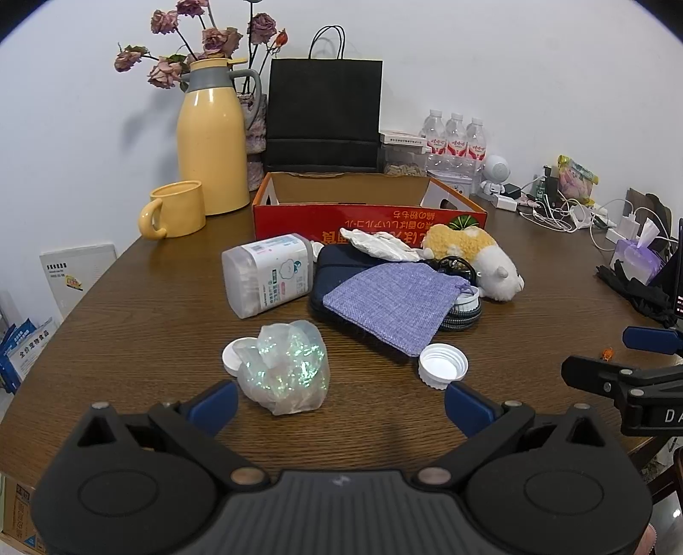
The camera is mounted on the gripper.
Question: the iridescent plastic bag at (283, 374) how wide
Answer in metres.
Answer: 0.058 meters

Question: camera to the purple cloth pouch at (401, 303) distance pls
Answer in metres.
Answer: 0.298 meters

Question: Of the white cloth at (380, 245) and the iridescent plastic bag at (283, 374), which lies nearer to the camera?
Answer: The iridescent plastic bag

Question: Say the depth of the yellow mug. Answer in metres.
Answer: 0.445 meters

